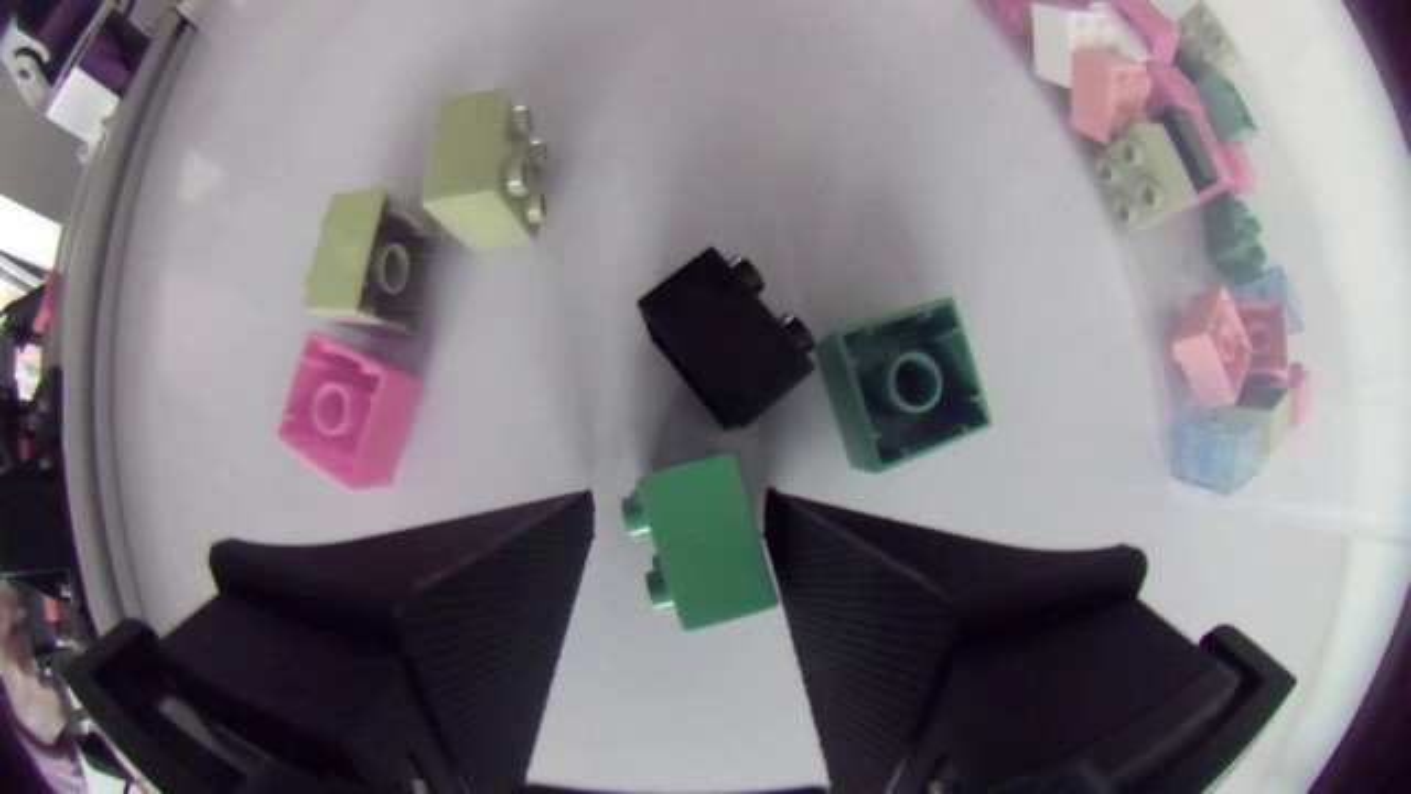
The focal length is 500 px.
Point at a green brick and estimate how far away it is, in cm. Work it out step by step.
Pixel: (688, 510)
Endpoints: (656, 557), (755, 528)
Span in the image = √((755 - 656)² + (557 - 528)²) = 103 px
Physical span ≈ 1.9 cm
Distance from the camera = focal length · physical span / span in the image = 500 · 1.9 / 103 = 9.2 cm
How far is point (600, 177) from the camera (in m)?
0.13
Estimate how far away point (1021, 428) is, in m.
0.12
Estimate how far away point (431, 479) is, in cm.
12.1
